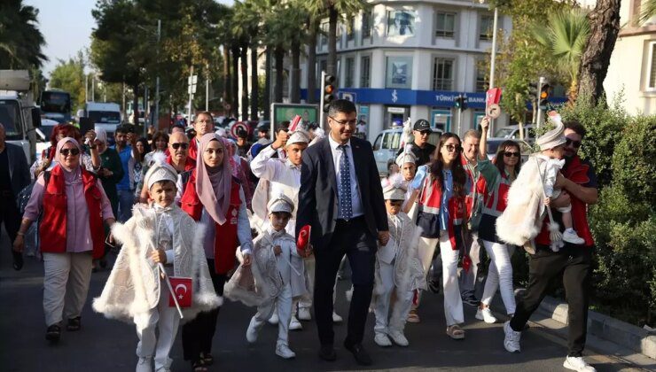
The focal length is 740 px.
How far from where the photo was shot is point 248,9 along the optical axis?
4709 centimetres

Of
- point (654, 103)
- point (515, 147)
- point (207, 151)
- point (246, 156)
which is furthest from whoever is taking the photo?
point (654, 103)

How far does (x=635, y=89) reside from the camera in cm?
1922

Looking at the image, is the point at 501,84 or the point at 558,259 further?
the point at 501,84

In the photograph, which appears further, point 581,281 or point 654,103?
point 654,103

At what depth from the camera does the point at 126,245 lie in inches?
201

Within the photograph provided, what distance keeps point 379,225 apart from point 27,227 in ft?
9.83

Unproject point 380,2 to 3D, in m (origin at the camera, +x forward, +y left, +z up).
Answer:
(51.31, -3.63, 12.68)

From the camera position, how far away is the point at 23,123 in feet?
51.7

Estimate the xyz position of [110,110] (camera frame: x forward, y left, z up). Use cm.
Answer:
(5078, 1484, 517)

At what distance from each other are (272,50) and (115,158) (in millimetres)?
37486

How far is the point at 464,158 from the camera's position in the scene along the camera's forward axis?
7.49m

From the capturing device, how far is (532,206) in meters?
5.63

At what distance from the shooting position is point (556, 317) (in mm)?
7461

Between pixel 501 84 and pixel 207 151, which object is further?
pixel 501 84

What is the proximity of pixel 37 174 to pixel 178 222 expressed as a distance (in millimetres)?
4496

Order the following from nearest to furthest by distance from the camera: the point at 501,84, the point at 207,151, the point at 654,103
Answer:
the point at 207,151 < the point at 654,103 < the point at 501,84

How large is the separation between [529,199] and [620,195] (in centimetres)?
338

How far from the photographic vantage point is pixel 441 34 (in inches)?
2028

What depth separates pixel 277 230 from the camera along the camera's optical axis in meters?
6.50

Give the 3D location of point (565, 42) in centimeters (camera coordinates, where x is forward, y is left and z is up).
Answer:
(1227, -391, 237)

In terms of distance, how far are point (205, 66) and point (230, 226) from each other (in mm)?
33943

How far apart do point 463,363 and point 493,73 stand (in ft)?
105
